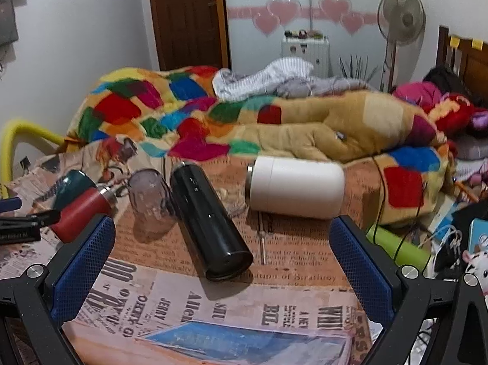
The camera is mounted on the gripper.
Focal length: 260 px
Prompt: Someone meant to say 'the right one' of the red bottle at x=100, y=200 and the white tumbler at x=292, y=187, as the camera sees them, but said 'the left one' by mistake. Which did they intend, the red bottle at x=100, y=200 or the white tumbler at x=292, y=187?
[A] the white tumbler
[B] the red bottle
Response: A

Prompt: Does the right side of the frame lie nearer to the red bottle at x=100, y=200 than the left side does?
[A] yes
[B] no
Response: B

